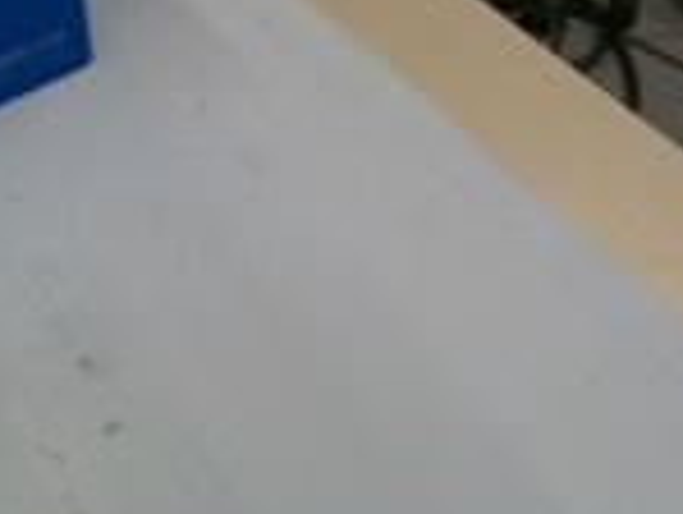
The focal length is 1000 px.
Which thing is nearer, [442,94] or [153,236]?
[153,236]

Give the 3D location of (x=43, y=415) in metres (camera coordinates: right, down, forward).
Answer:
(-0.116, 0.062, 0.377)

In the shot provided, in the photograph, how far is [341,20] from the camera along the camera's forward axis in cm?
53.2

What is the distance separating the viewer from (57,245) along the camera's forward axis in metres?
0.425

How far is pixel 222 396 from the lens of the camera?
0.390 m

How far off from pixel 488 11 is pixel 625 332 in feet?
0.670

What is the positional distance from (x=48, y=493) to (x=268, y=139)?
0.646 ft

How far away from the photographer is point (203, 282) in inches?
16.59

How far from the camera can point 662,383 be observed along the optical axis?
412mm

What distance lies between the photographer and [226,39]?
0.514 m

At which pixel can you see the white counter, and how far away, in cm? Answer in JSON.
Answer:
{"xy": [318, 309], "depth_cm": 41.8}

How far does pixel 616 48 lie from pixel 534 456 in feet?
4.033

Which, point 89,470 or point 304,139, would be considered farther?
point 304,139

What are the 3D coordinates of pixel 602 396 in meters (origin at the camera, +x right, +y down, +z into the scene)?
(0.099, 0.054, 0.406)

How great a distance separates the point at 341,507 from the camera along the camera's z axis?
1.207 ft

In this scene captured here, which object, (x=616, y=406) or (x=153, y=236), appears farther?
(x=153, y=236)

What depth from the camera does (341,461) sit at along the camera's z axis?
378 mm

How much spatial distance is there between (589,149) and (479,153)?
0.055m
